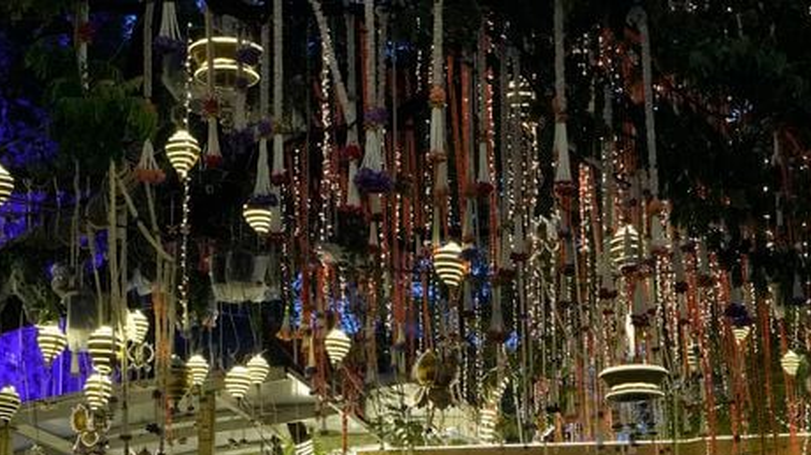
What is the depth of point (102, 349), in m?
12.28
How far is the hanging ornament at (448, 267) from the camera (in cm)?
1053.1
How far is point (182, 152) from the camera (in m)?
9.62
